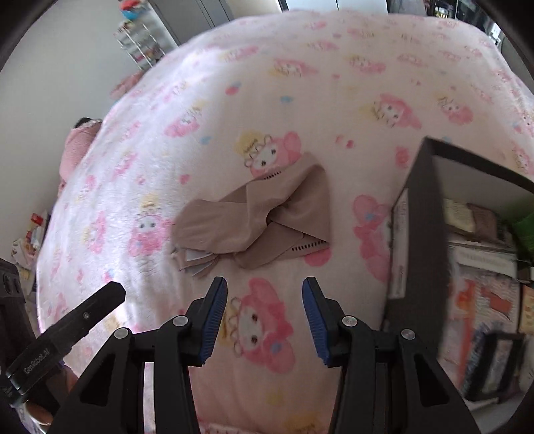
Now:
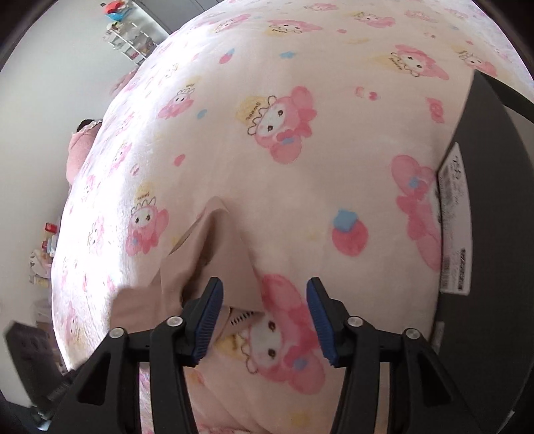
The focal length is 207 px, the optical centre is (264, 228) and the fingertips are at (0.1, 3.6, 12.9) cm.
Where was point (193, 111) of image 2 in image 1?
[198, 135]
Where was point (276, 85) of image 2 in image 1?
[273, 126]
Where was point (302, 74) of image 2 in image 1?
[295, 120]
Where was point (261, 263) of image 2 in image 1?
[248, 268]
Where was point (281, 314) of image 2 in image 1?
[262, 309]
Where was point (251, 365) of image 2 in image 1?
[237, 349]
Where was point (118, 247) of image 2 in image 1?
[121, 247]
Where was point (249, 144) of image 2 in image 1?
[245, 174]
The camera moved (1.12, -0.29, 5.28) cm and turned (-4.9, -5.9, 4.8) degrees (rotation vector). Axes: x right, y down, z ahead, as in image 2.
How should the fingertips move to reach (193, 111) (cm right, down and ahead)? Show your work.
In image 1: (198, 135)
Lens distortion: too large to triangulate
Depth by eye ≈ 24.9 cm
Right of the camera ≈ -10.2 cm
Down from the camera ≈ -16.8 cm
From the fingertips = (right, down, depth) - fingertips = (-10.2, -16.8, 24.9) - (0.1, 3.6, 12.9) = (-10.3, -20.4, 12.0) cm
If I closed now, would that point be between the fingertips? no
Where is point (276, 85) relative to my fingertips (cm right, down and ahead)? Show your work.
In image 1: (273, 126)
Lens distortion: too large to triangulate
Depth by eye ≈ 19.2 cm
Right of the camera ≈ 1.4 cm
Down from the camera ≈ -16.1 cm
From the fingertips = (right, down, depth) - fingertips = (1.4, -16.1, 19.2) - (0.1, 3.6, 12.9) = (1.3, -19.7, 6.3) cm
If I closed now, would that point be between the fingertips? no
